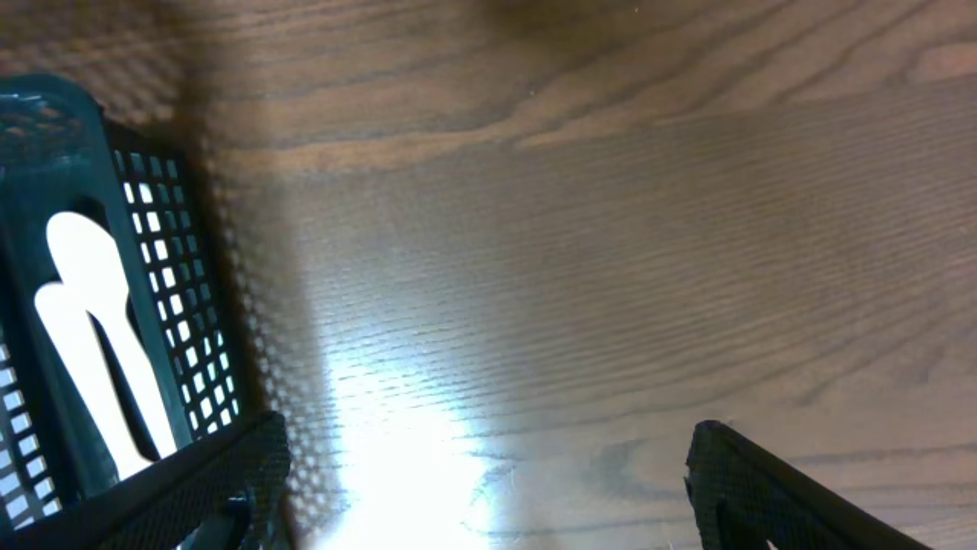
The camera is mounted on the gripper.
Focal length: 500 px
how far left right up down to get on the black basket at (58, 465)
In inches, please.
Left by 8.9 inches, then down by 5.1 inches.
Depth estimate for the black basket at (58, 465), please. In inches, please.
~10.3 inches.
